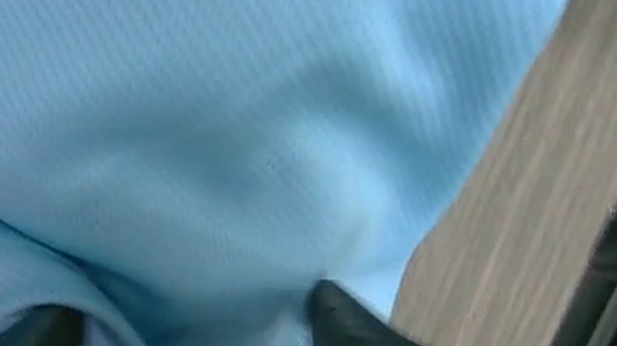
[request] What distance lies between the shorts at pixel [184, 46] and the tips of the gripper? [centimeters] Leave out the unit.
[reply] 6.0
